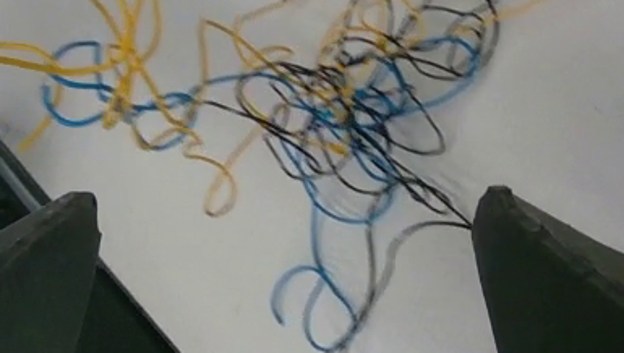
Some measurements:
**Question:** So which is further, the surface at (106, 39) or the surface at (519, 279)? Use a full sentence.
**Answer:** For the surface at (106, 39) versus the surface at (519, 279), the deeper object is the surface at (106, 39).

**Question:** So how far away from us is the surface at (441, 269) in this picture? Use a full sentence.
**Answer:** From where the picture was taken, the surface at (441, 269) is about 32.6 cm away.

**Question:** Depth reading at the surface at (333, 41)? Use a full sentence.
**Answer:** The distance from the camera to the surface at (333, 41) is 37.8 cm.

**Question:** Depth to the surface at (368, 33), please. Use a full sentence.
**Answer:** Measured from the camera, the surface at (368, 33) is 36.6 cm away.

